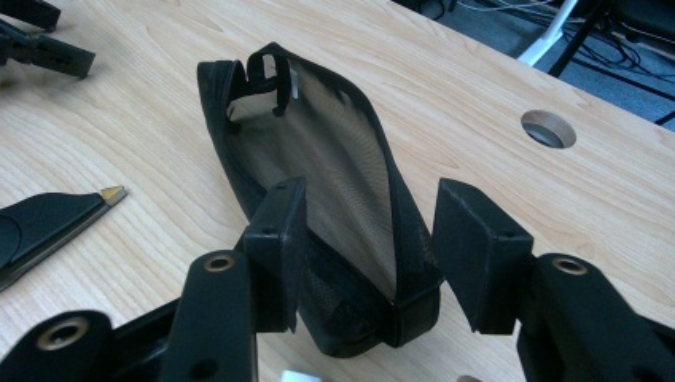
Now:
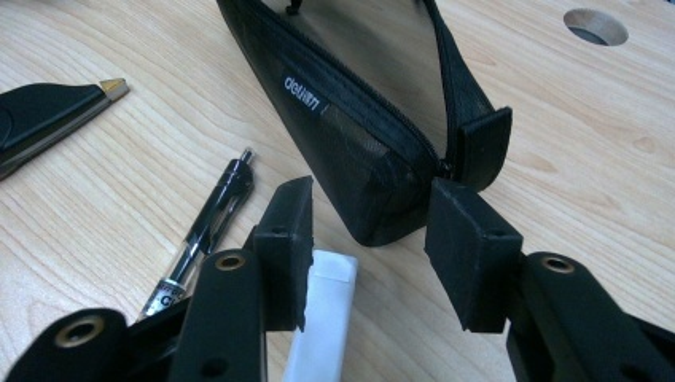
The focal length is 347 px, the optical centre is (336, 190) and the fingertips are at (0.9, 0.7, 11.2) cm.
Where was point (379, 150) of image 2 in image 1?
[337, 298]
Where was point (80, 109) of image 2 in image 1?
[82, 217]
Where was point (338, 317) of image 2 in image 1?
out of view
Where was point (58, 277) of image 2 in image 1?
out of view
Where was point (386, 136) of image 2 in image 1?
[342, 287]
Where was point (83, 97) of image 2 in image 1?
[86, 207]
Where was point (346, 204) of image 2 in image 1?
[315, 324]
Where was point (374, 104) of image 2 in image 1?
[333, 261]
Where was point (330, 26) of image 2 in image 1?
[310, 127]
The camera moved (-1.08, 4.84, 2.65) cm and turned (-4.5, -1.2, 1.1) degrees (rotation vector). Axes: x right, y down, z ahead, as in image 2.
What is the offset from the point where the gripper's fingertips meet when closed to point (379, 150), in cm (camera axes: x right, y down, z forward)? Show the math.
In image 1: (337, 298)
Lens distortion: small
With the camera's turn undone = (337, 298) rotated by (4.5, 1.2, -1.1) degrees = (346, 269)
Parallax in y = 269 − 150 = 119 px
Pixels from centre = 269 − 190 = 79 px
Depth = (focal length × move down − pixels from centre × move ahead) / parallax = (347 × 4.84 − 79 × 2.65) / 119 = (1679.48 − 209.35) / 119 = 1470.13 / 119 = 12.4 cm
Right of the camera = (x − centre x) × depth / focal length = (379 − 336) × 12.4 / 347 = 1.5 cm
Down from the camera = (y − centre y) × depth / focal length = (150 − 190) × 12.4 / 347 = -1.4 cm
Offset = (right, down, depth) − fingertips = (1.5, -1.4, 12.4) − (0.9, 0.7, 11.2) = (0.6, -2.1, 1.2) cm
Between the fingers? no
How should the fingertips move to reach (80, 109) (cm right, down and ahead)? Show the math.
In image 1: (82, 217)
Lens distortion: small
With the camera's turn undone = (82, 217) rotated by (4.5, 1.2, -1.1) degrees = (94, 194)
Parallax in y = 194 − 109 = 85 px
Pixels from centre = 194 − 190 = 4 px
Depth = (focal length × move down − pixels from centre × move ahead) / parallax = (347 × 4.84 − 4 × 2.65) / 85 = (1679.48 − 10.6) / 85 = 1668.88 / 85 = 19.6 cm
Right of the camera ≈ -14.6 cm
Down from the camera ≈ -4.7 cm
Offset = (right, down, depth) − fingertips = (-14.6, -4.7, 19.6) − (0.9, 0.7, 11.2) = (-15.5, -5.4, 8.4) cm
Between the fingers? no
